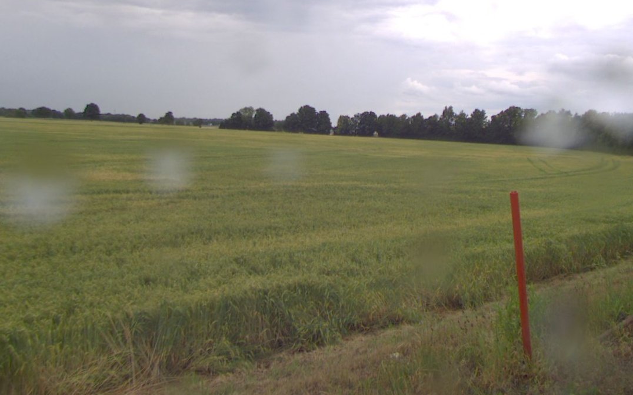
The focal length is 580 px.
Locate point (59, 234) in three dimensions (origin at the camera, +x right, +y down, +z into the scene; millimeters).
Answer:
(-5005, 697, 11421)

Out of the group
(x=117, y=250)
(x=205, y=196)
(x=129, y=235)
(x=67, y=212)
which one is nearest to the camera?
(x=117, y=250)

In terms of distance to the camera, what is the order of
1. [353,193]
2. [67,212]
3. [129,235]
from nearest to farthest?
[129,235], [67,212], [353,193]

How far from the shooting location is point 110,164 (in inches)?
1266

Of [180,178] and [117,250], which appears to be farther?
[180,178]

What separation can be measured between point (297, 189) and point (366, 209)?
611 centimetres

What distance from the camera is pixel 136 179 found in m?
23.5

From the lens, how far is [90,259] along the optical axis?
31.8 ft

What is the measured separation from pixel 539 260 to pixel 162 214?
891cm

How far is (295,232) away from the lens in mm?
13748

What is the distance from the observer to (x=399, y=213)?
17192 millimetres

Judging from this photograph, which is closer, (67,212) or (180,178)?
(67,212)

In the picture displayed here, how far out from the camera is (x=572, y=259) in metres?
12.1

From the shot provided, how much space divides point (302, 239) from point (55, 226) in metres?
5.26

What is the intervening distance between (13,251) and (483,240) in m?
9.01

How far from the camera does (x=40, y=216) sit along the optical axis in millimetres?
14056

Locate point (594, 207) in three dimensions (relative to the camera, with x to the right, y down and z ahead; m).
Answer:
(9.97, 0.33, 21.09)

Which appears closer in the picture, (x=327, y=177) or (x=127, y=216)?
(x=127, y=216)

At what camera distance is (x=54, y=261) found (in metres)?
9.38

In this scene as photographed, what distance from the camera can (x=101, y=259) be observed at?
997cm

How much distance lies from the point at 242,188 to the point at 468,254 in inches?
515

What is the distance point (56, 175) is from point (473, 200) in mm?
17368

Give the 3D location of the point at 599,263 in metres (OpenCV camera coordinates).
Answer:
(6.07, 1.34, 12.71)
